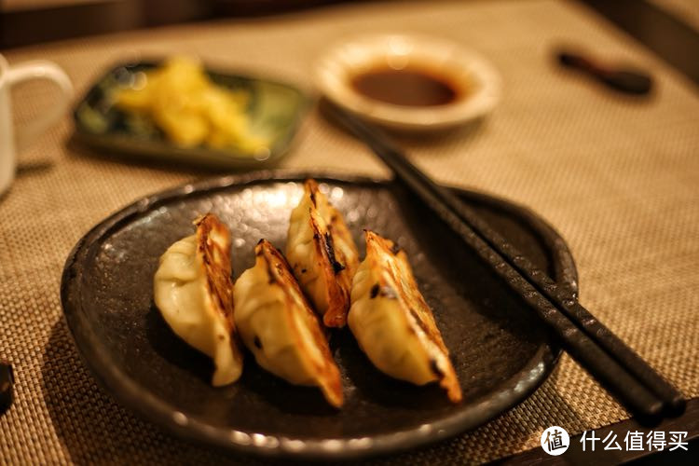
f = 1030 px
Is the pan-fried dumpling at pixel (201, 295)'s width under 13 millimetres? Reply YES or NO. NO.
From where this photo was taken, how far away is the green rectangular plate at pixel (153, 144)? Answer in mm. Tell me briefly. About 553 millimetres.
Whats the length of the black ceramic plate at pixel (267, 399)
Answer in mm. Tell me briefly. Around 197 millimetres long.
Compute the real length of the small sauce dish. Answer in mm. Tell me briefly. Somewhere around 119 millimetres.
